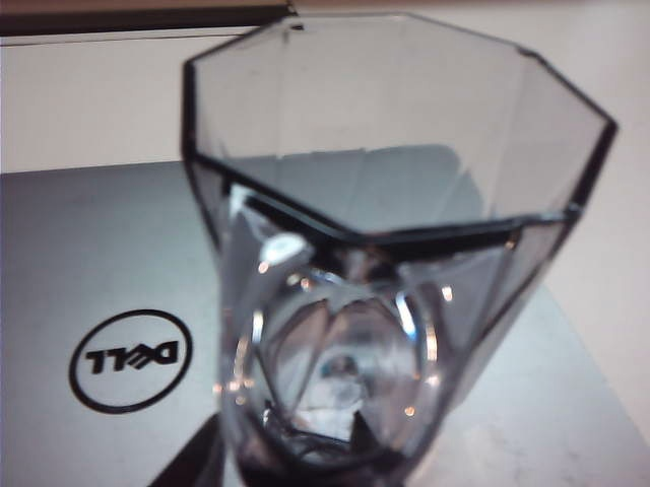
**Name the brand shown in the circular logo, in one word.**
Dell

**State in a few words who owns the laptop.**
Can't tell from the photo

**I want to know how far the cup @ (396,203) is from the camera. I need it in cm. Round it. Return JSON.**
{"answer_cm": 22}

**What's the distance to the spot at pixel (168,427) from the camera position? I need it in cm. Round it. Return JSON.**
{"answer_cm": 14}

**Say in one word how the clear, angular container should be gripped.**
Gently

